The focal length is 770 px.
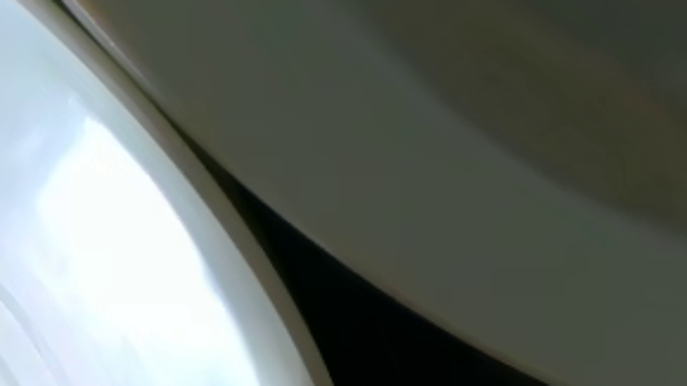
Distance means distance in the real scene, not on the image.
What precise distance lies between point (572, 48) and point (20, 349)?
7.3 centimetres

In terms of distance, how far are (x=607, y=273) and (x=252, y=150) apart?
1.48 inches

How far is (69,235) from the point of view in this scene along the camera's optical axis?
0.085m

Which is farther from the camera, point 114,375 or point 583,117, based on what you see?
point 114,375

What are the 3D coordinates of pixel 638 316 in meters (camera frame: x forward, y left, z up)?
(0.077, -0.030, -0.012)

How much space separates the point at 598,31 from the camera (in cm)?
6.9

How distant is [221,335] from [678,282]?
0.049m

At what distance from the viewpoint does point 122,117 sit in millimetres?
77

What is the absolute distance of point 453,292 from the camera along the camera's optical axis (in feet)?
0.253

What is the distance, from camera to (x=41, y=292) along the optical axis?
0.090m

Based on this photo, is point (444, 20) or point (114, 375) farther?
point (114, 375)

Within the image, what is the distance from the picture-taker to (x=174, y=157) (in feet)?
0.254

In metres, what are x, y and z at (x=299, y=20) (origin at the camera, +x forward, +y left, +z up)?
(0.073, 0.004, 0.016)

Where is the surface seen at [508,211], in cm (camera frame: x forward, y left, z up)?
(7.6, -1.6, -0.2)

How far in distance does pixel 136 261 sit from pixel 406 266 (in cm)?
3.0

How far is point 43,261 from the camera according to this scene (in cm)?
8.8

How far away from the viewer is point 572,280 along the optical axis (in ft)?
0.253

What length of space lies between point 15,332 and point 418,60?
0.060 m

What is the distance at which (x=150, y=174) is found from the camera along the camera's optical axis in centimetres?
7.9

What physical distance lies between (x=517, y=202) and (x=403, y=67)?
0.017 metres
